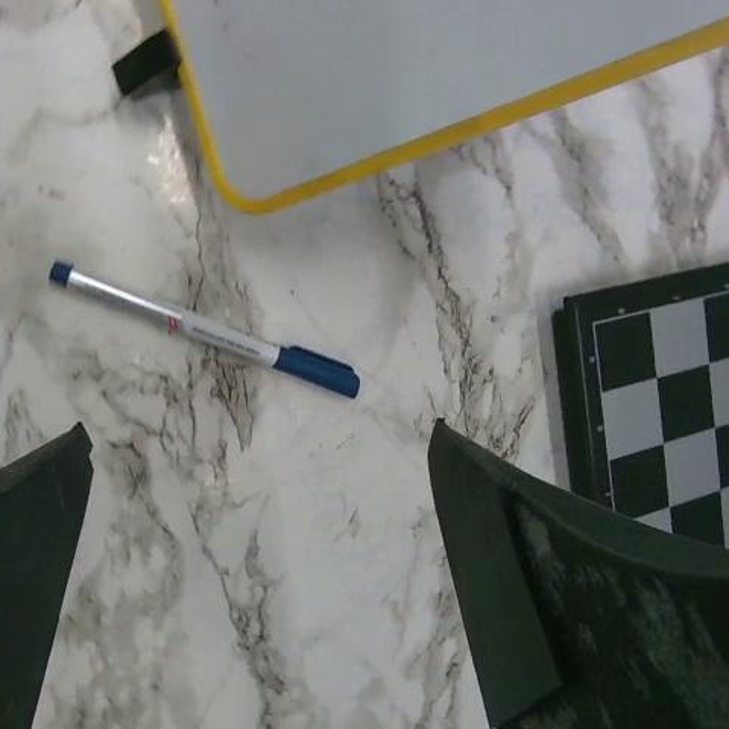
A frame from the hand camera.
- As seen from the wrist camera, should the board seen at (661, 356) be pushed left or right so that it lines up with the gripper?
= left
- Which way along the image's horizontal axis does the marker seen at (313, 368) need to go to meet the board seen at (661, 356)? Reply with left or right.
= right
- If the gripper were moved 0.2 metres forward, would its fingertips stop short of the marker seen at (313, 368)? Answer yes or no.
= No
